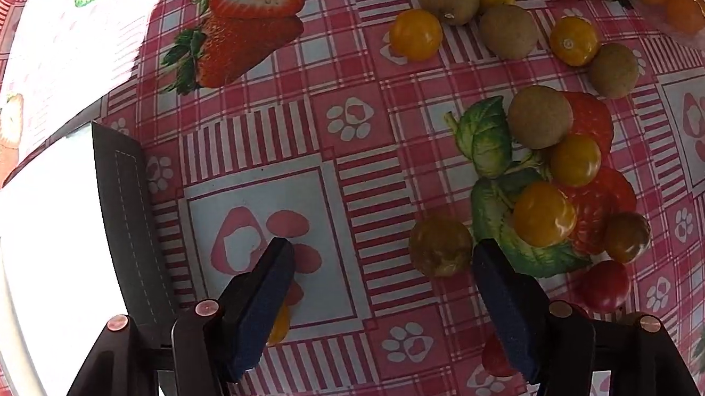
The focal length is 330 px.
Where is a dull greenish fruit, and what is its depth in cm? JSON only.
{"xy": [440, 247], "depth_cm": 10.8}
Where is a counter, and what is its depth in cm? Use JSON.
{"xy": [326, 93], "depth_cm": 13.5}
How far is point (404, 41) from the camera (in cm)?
12.5
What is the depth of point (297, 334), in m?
0.115
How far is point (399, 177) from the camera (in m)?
0.127
